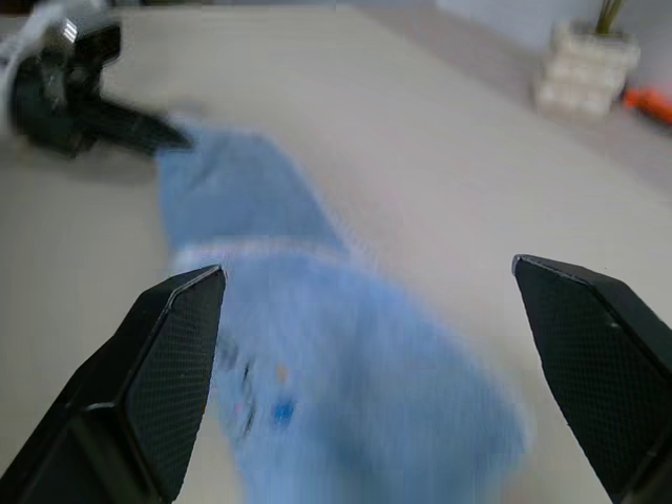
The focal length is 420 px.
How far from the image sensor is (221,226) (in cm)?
27.0

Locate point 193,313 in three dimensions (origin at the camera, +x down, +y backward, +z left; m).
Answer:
(0.012, -0.082, 0.027)

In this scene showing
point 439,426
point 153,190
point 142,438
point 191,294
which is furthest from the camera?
point 153,190

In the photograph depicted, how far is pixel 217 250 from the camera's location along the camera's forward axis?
254mm

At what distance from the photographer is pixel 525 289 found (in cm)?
9.9

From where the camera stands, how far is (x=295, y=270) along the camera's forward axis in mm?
241

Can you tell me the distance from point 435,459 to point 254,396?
0.083 meters

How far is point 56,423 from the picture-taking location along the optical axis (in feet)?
0.179

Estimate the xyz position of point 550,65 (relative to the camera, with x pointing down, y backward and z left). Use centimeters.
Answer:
(-21.3, -46.8, -25.1)

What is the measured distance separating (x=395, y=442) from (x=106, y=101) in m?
0.294

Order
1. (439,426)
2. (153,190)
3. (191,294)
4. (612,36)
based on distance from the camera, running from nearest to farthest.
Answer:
(191,294) → (439,426) → (153,190) → (612,36)

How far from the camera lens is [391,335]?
0.691ft

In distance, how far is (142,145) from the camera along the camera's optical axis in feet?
1.001

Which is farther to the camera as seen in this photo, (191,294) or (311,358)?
(311,358)

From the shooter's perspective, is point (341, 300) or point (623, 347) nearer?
point (623, 347)

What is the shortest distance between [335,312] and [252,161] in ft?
0.536

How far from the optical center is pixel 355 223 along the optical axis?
0.981 ft

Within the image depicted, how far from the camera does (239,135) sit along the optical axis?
356 millimetres

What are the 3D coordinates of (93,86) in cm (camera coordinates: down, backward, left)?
(-11.9, -29.5, 17.1)

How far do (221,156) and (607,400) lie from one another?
307 millimetres

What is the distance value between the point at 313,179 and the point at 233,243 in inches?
3.94

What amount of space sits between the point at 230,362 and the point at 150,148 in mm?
190

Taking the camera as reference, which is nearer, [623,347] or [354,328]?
[623,347]
